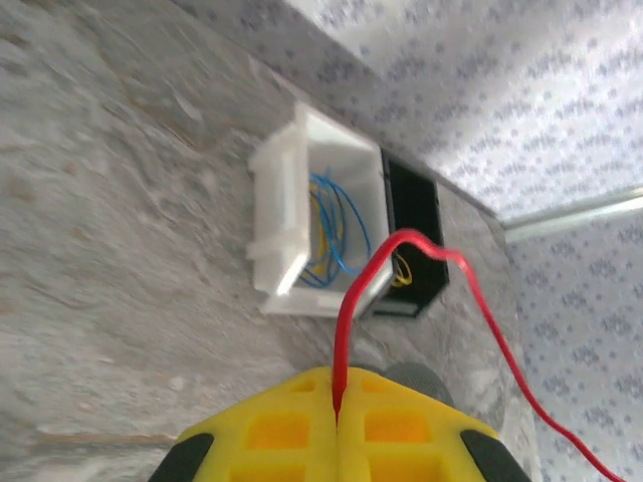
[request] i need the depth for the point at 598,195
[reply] Looks like 82.0 centimeters.
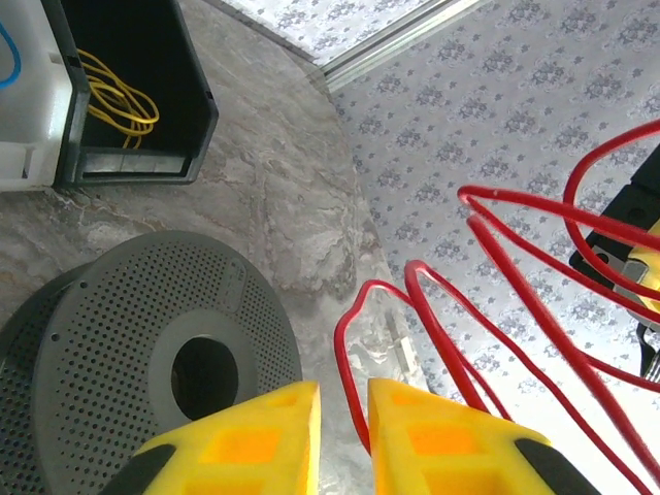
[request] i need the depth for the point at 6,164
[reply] Looks like 22.2 centimeters.
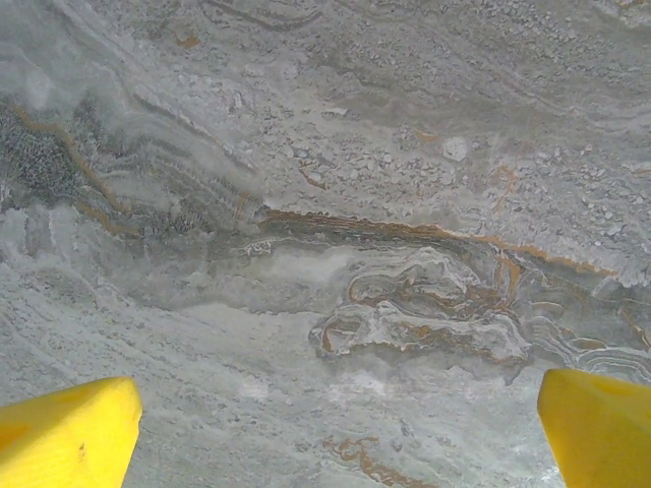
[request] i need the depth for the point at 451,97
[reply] Looks like 16.8 centimeters.
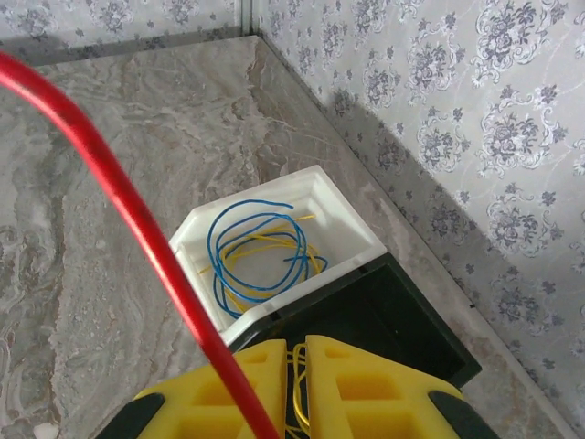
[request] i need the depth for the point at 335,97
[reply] Looks like 54.0 centimeters.
